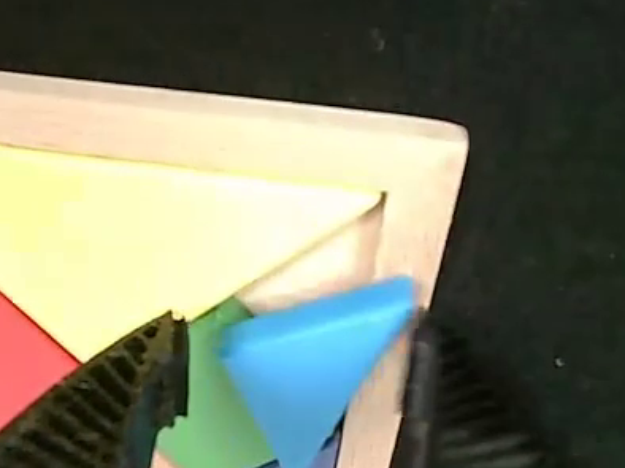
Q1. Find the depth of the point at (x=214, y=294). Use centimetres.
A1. I'd estimate 13.1 cm.

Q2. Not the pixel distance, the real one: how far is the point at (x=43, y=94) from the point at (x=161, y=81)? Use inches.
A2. Best guess: 0.8 in.

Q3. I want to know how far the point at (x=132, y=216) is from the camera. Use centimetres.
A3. Depth: 12.5 cm.

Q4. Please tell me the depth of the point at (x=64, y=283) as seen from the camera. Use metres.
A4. Looks like 0.133 m.

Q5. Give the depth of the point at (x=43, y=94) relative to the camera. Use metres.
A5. That's 0.114 m.

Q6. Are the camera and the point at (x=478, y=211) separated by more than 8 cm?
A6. yes

